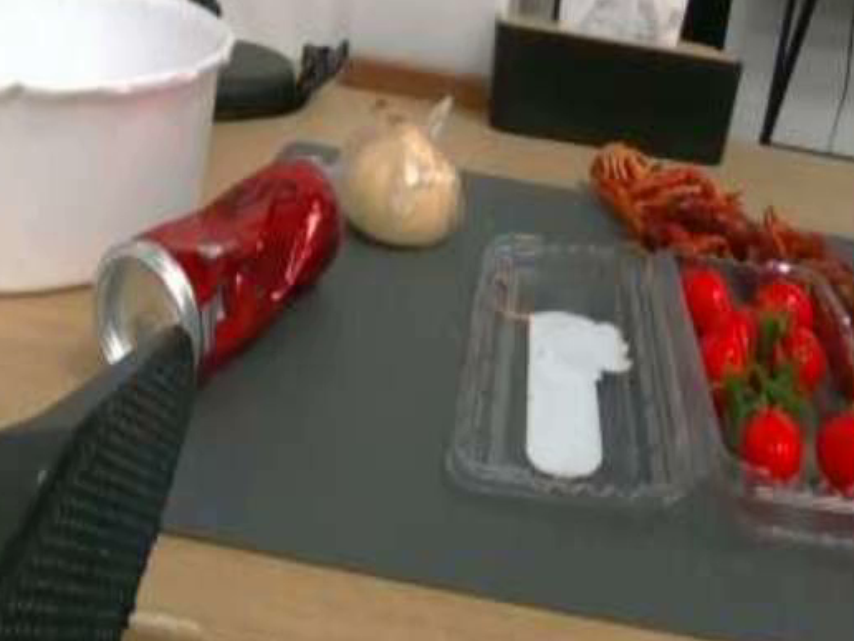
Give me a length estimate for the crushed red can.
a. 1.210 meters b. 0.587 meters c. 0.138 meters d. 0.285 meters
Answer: c.
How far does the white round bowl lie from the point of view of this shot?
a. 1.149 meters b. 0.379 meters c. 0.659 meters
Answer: b.
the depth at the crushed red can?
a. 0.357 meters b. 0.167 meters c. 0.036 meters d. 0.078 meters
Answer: a.
